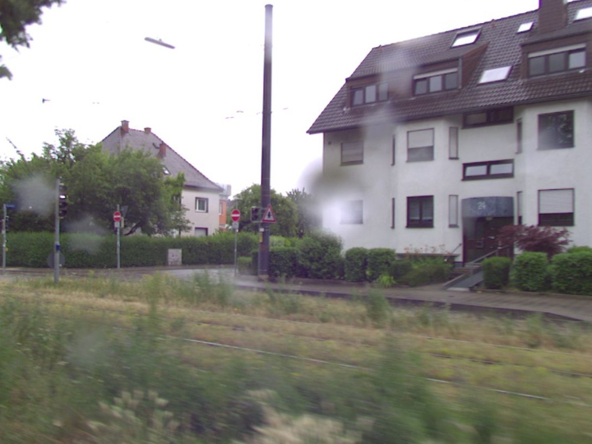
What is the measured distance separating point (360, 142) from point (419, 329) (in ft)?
59.7

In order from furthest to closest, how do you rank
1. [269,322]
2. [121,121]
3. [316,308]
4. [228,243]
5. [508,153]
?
[121,121] → [228,243] → [508,153] → [316,308] → [269,322]

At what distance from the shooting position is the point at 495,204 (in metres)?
23.5

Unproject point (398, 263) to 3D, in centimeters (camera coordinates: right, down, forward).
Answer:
(361, 146, 2123)

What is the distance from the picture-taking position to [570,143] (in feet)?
72.4

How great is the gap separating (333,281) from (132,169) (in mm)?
17881

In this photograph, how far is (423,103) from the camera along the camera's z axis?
2566cm

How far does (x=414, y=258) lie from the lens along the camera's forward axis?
2605cm

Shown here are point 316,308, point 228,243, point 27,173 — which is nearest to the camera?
point 316,308

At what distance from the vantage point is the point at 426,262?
24079mm

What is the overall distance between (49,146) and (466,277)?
27966 mm

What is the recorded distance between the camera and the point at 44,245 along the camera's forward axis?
3374 cm

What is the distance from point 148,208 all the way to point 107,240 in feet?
12.5

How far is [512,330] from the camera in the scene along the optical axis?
9.95m

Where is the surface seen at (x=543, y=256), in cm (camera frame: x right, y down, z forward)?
(746, 102, 1851)

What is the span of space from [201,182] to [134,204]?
820 inches

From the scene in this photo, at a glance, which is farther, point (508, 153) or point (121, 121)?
point (121, 121)

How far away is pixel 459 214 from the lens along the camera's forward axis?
24.7m

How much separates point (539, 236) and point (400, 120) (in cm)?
785

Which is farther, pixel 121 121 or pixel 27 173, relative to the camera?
pixel 121 121

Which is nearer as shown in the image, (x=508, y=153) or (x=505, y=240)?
(x=505, y=240)

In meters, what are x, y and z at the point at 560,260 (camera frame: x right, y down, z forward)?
(7.82, 1.13, 18.16)

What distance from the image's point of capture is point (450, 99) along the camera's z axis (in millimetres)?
24852
